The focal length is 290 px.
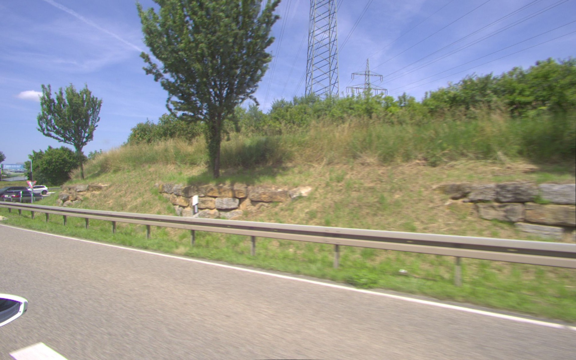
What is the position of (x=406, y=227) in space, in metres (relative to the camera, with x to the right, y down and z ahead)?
(2.84, 0.97, 7.10)

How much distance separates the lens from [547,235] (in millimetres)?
5696

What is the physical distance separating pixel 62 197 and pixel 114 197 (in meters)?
5.04

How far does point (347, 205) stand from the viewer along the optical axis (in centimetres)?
850

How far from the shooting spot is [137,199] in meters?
13.3

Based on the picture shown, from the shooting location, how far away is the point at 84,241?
850 cm

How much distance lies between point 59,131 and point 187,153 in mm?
8344

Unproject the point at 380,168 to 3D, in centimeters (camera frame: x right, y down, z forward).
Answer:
(307, -53, 979)

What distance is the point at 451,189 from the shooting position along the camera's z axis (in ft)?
24.1

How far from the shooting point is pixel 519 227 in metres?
6.04

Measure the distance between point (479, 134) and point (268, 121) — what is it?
28.6ft

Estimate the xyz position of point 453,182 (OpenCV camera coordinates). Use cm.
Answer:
(426, -8, 758)

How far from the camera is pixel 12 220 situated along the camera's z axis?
1373 cm

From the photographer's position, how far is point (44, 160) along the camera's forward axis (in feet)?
224

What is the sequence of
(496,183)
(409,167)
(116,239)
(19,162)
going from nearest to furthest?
(496,183), (116,239), (409,167), (19,162)

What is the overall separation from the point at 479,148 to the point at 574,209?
3.31 meters

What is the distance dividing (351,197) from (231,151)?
676 cm

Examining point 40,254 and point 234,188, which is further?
point 234,188

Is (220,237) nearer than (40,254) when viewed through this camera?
No

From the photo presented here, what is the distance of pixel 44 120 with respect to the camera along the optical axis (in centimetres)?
1624

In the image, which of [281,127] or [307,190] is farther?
[281,127]

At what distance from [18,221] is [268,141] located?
37.9 feet

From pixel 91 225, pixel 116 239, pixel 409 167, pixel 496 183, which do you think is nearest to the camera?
pixel 496 183
